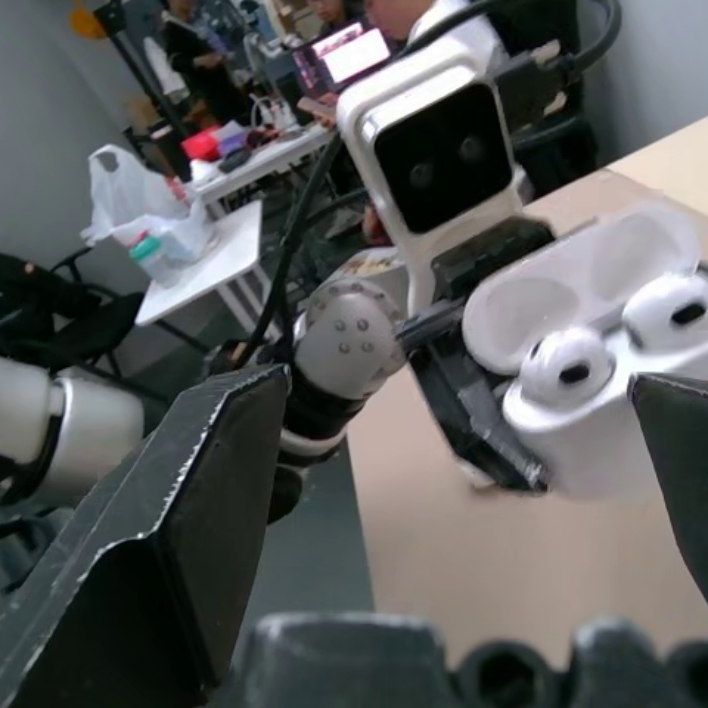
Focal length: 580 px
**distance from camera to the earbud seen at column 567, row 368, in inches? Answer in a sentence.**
From the viewpoint of this photo, the earbud seen at column 567, row 368 is 4.5 inches away.

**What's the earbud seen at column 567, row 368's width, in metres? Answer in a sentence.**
The earbud seen at column 567, row 368 is approximately 0.018 metres in width.

